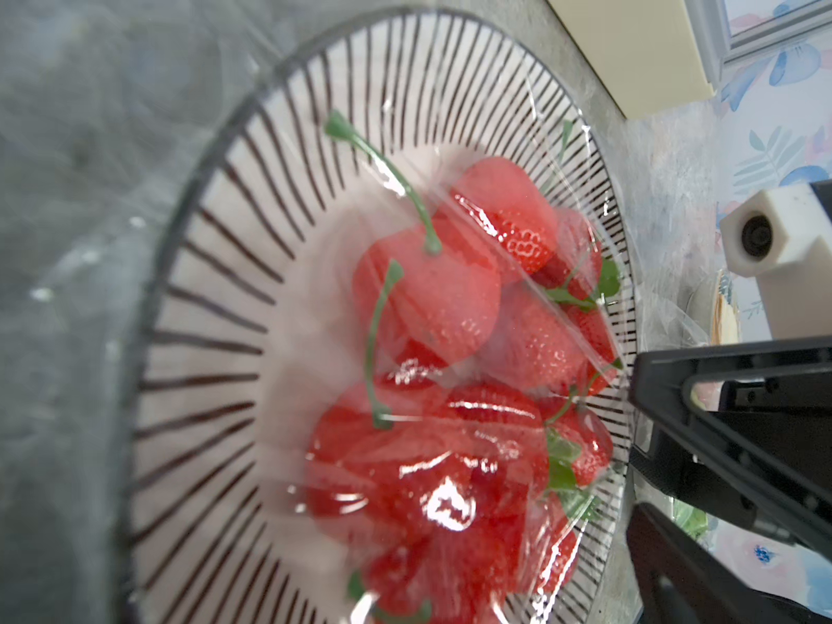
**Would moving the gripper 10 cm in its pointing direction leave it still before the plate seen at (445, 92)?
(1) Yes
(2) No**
(2) No

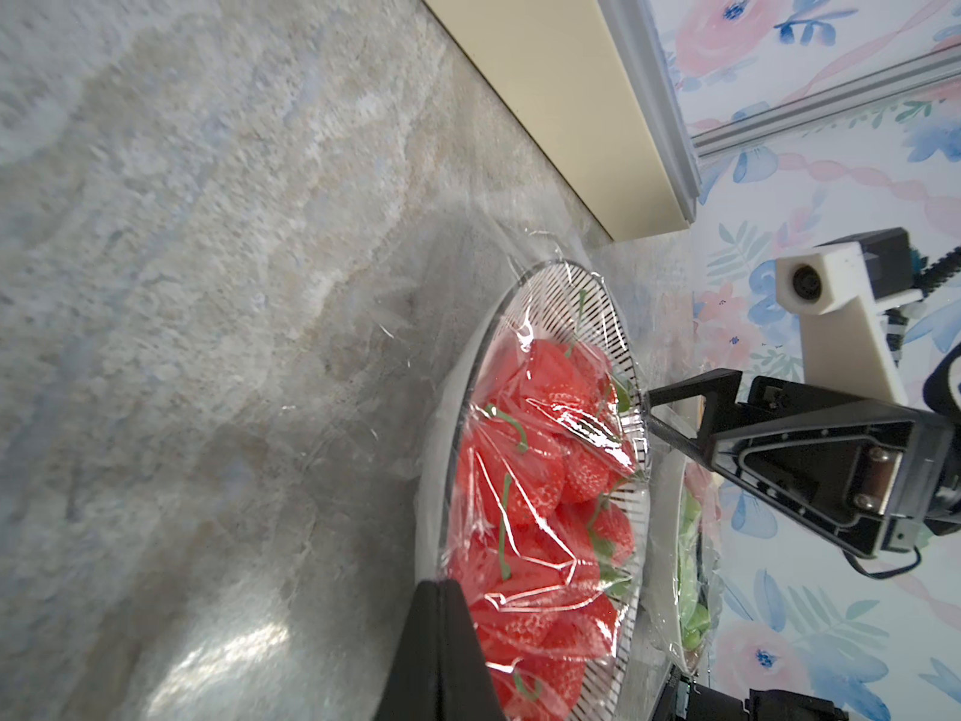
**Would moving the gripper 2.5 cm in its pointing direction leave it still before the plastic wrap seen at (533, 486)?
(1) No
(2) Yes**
(2) Yes

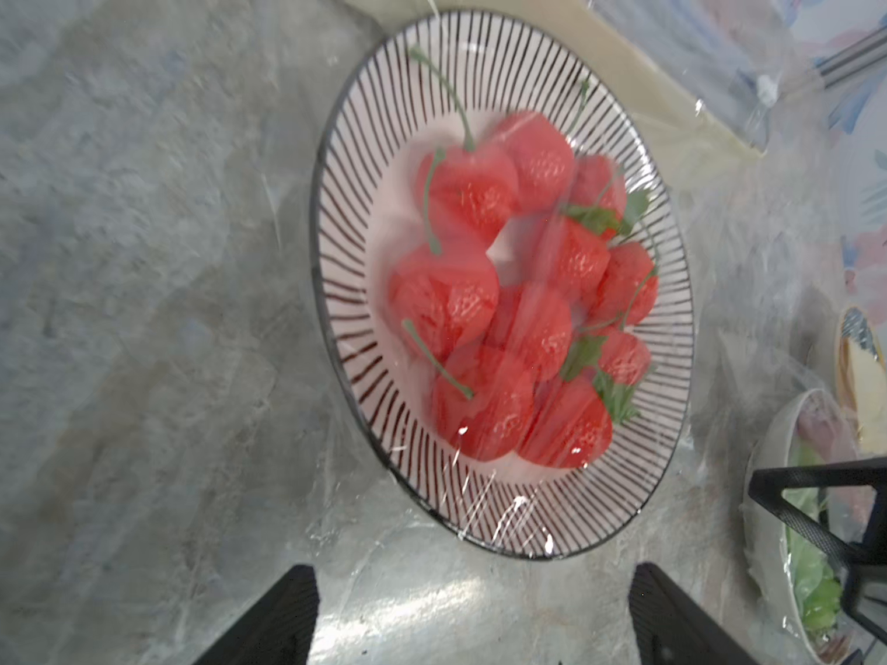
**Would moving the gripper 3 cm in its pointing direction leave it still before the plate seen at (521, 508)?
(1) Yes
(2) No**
(1) Yes

